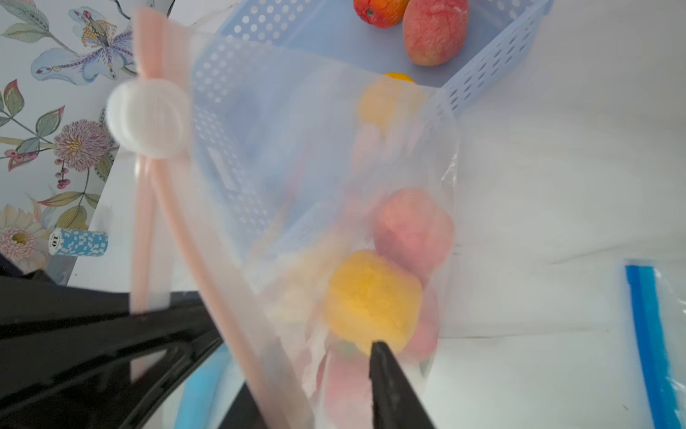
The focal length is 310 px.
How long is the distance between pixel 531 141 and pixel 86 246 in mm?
628

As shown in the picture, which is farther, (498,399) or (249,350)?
(498,399)

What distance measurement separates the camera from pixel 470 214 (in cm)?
29.7

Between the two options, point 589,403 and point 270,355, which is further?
point 589,403

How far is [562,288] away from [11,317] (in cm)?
32.7

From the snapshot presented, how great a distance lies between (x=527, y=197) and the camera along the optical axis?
0.282 m

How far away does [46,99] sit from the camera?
46.8 centimetres

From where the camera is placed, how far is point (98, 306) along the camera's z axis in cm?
9.2

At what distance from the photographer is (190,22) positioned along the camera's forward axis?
0.494m

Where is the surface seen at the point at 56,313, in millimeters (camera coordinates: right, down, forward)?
(-85, 27, 88)

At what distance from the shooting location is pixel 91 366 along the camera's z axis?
8.3cm

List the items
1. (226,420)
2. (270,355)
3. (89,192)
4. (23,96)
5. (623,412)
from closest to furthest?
1. (226,420)
2. (270,355)
3. (623,412)
4. (23,96)
5. (89,192)

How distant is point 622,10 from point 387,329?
0.322m

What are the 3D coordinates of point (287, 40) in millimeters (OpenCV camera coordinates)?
(-76, -221, 399)

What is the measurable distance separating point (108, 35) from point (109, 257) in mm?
371

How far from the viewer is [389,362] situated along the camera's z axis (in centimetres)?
8.7

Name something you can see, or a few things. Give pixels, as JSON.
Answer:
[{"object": "yellow fruit", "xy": [370, 299]}]

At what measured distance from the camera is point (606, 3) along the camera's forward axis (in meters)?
0.273
